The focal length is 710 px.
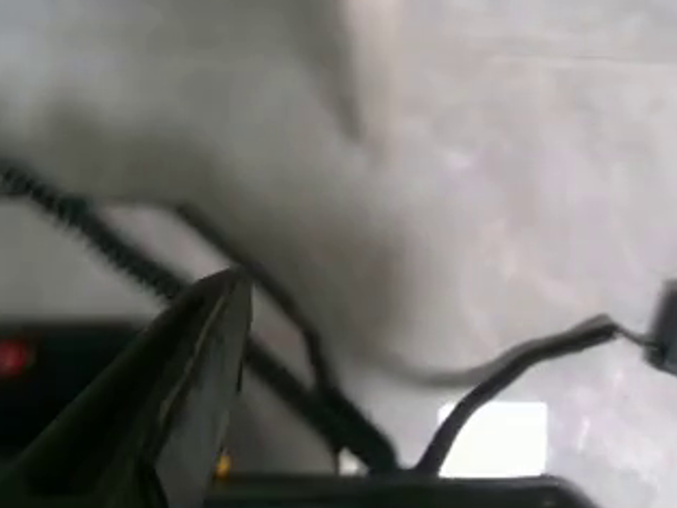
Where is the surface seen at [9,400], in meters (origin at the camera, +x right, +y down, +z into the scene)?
(-0.234, 0.108, 0.557)

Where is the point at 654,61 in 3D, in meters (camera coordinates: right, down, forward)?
(0.355, -0.219, 0.761)

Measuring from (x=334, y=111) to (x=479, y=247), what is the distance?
21.5 cm

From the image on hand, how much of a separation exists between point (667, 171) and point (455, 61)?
10.57 inches

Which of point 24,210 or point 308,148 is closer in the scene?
point 24,210

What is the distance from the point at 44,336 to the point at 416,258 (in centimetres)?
37.3

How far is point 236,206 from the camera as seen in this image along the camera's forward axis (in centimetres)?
79.4

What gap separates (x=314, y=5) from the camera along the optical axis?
2.612 feet

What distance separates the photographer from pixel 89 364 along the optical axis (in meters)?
0.556

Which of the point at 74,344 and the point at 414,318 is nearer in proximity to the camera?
the point at 74,344

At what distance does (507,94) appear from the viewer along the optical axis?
0.774m

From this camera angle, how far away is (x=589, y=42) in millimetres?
768

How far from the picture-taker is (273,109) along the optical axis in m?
0.794

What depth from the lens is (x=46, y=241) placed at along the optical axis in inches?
22.25

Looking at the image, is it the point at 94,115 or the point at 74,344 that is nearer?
the point at 74,344

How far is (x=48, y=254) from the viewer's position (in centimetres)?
56.5

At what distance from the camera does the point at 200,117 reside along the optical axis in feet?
2.624

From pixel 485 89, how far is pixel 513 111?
0.128 feet

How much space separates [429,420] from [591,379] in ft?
0.615

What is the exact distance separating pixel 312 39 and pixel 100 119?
0.781 ft

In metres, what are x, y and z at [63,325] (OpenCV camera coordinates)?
(-0.197, 0.054, 0.561)
